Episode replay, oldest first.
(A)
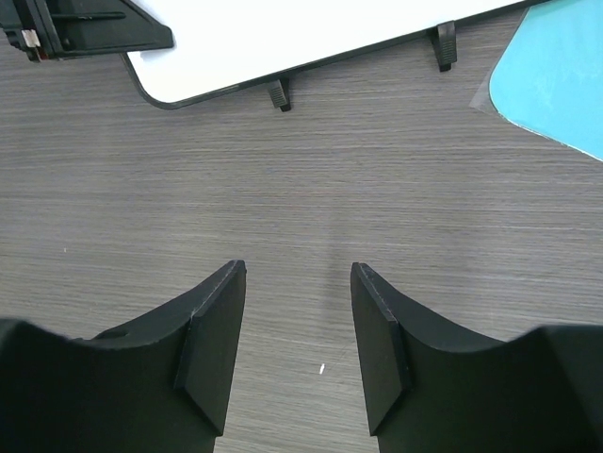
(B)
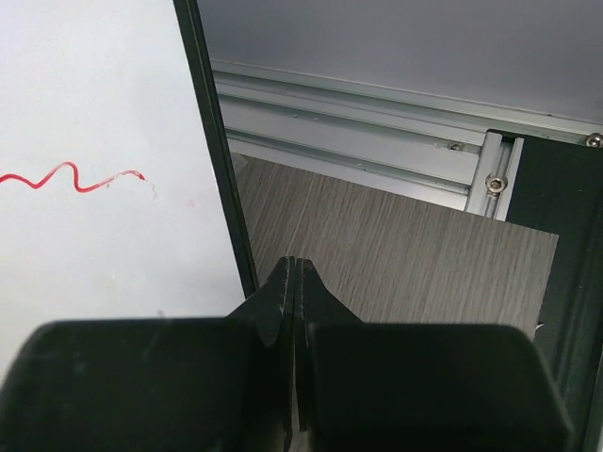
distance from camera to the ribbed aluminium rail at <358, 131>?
28.3 centimetres
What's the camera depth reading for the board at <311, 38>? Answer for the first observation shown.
30.1 centimetres
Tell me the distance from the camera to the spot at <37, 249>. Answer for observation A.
38.0 centimetres
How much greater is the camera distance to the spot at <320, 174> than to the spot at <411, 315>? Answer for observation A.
23.5 centimetres
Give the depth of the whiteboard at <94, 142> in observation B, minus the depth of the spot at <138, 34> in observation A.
-13.0 centimetres
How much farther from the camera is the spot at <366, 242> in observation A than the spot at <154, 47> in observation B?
18.9 centimetres
